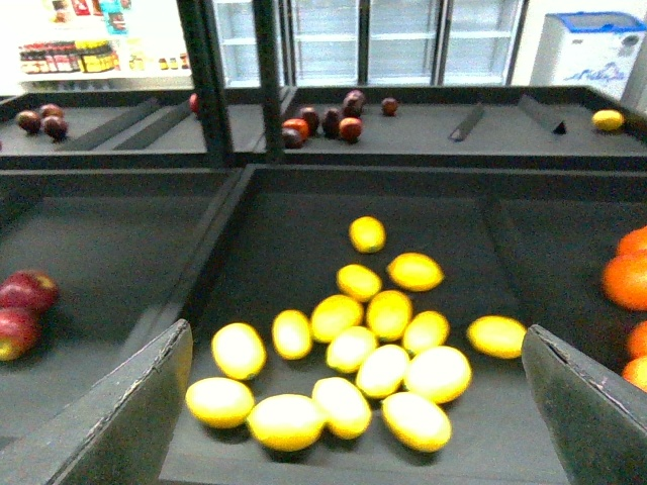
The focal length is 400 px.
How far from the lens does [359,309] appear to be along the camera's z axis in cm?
62.6

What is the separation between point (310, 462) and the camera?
45.0 centimetres

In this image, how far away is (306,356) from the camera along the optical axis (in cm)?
58.2

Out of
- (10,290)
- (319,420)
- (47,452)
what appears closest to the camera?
(47,452)

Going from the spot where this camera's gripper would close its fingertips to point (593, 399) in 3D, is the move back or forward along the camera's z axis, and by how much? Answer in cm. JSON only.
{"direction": "back", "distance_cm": 2.4}

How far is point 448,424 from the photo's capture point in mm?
446

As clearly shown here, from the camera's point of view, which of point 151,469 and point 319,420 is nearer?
point 151,469

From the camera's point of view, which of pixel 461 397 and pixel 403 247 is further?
pixel 403 247

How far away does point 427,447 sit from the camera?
0.431 m

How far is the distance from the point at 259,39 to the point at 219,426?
0.755 metres

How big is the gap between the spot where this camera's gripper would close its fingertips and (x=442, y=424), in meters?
0.399

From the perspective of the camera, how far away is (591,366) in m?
0.082

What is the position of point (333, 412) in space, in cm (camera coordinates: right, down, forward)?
(1.1, 18.9, 45.9)

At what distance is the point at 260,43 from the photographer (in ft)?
2.805

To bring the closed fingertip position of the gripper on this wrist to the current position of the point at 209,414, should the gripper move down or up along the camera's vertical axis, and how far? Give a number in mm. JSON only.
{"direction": "down", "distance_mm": 173}

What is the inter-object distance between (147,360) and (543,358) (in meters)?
0.087

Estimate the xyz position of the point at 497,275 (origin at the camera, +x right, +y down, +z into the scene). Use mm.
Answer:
(317, 51, 731)

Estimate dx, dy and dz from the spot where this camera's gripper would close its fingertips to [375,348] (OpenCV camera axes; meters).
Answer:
(0.065, 0.120, 0.468)

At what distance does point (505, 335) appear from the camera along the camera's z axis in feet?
1.826

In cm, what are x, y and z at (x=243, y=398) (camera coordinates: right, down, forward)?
(-9.7, 18.1, 48.1)

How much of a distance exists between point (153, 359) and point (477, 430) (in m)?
0.481

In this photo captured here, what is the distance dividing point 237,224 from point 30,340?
1.315 feet

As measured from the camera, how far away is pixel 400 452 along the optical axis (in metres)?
0.453

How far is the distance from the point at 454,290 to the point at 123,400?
68.0cm

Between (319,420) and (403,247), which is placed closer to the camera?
(319,420)

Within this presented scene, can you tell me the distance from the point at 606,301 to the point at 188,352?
746 millimetres

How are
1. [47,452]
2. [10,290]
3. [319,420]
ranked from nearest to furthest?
[47,452] < [319,420] < [10,290]
